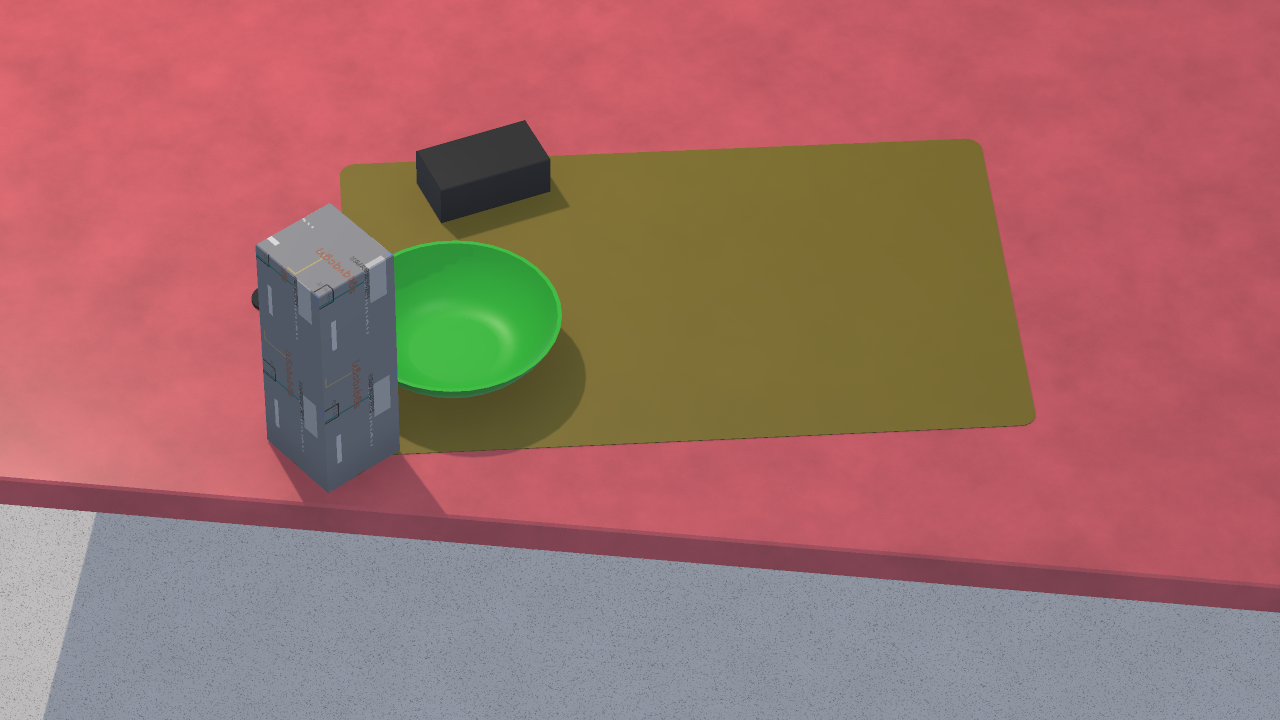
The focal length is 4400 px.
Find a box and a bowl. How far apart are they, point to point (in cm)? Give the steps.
Box: at (329, 346), depth ≈ 306.9 cm
Bowl: at (470, 318), depth ≈ 329.3 cm
Gap across the image ≈ 9.2 cm
Depth gap = 329.3 − 306.9 = 22.4 cm
Distance = √(gap across the image² + depth gap²) = √(9.2² + 22.4²) = 24.2 cm
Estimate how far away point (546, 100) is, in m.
3.476
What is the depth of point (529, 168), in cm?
337.2
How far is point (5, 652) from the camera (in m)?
3.948
